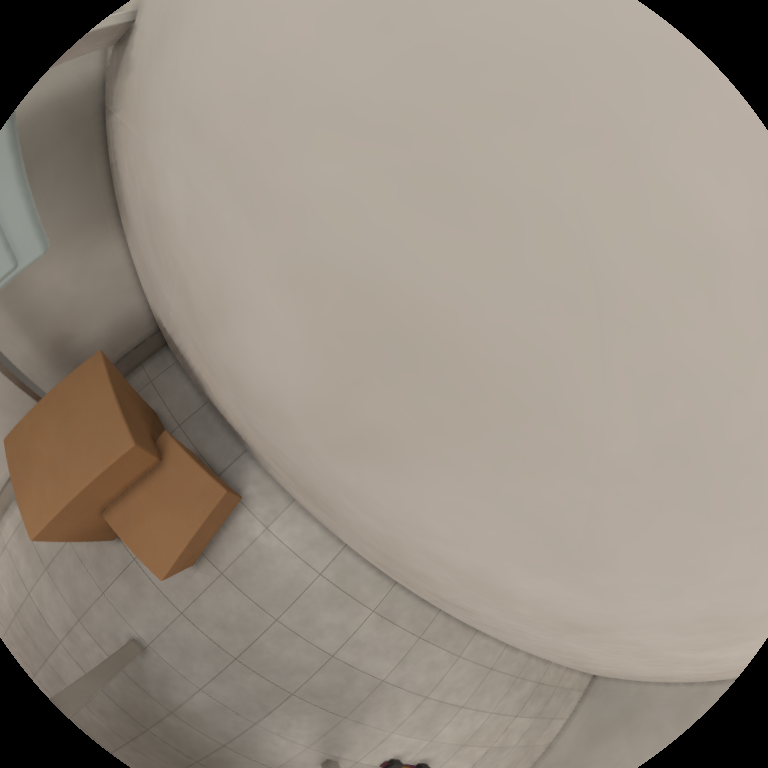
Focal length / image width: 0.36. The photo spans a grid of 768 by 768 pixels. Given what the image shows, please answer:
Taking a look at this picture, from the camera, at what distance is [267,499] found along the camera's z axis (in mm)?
1031

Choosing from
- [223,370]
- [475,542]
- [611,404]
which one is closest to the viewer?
[611,404]

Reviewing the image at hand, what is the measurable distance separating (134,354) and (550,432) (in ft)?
5.076

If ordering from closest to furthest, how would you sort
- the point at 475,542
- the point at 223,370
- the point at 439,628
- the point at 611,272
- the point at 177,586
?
the point at 611,272 < the point at 475,542 < the point at 223,370 < the point at 177,586 < the point at 439,628

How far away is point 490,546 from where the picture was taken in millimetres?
209

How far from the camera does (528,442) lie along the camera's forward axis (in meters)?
0.114

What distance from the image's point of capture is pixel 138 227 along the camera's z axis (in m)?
0.360

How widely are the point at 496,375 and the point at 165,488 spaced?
0.942m

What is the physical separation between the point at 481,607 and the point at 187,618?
1.149m

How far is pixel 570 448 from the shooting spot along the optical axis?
10.0 centimetres

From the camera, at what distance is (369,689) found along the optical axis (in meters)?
0.713

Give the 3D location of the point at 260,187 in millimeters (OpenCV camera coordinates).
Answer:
(-67, -107, 114)

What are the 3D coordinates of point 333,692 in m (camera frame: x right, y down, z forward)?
(-0.226, 1.379, 0.664)

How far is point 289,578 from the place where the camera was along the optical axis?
904 mm

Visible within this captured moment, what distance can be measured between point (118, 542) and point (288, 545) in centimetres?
81.4

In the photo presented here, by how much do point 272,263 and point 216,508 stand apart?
2.747 ft

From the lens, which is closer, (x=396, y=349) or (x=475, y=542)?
(x=396, y=349)

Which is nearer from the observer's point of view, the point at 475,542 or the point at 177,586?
the point at 475,542

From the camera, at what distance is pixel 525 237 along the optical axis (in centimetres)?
6.6

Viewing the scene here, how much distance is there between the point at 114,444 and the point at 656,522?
922mm

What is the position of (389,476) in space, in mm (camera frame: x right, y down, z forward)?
(5, 82, 237)

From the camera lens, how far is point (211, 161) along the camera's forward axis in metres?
0.120

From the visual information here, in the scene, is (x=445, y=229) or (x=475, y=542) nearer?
(x=445, y=229)
